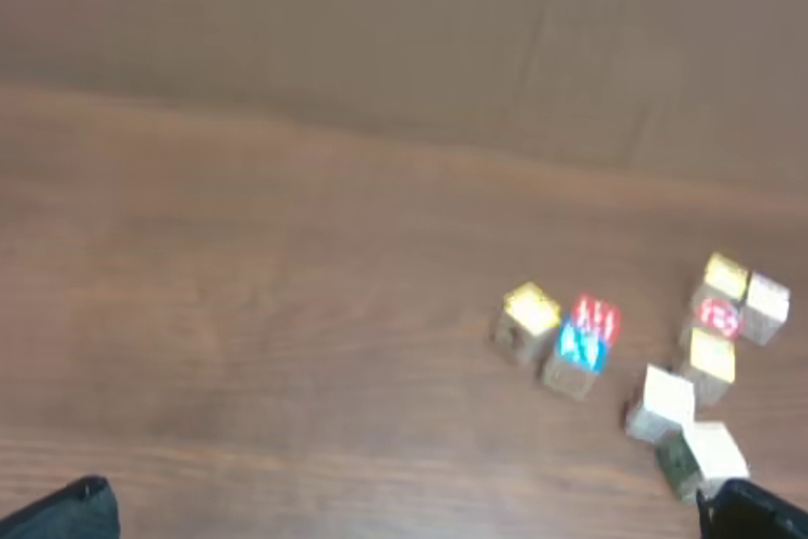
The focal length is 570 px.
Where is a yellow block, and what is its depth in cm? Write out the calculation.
Position in the image: (532, 308)
Endpoints: (513, 293), (554, 326)
Span in the image = sqrt((554 - 513)^2 + (326 - 293)^2) = 53 px
Physical span: about 3.6 cm
Depth = focal length * physical span / span in the image = 570 * 3.6 / 53 = 38.7 cm
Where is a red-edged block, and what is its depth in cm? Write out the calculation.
Position in the image: (595, 315)
Endpoints: (574, 307), (617, 329)
Span in the image = sqrt((617 - 574)^2 + (329 - 307)^2) = 48 px
Physical span: about 3.2 cm
Depth = focal length * physical span / span in the image = 570 * 3.2 / 48 = 38.0 cm
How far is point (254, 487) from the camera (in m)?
0.297
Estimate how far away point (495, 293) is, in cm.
43.6
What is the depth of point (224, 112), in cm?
55.7
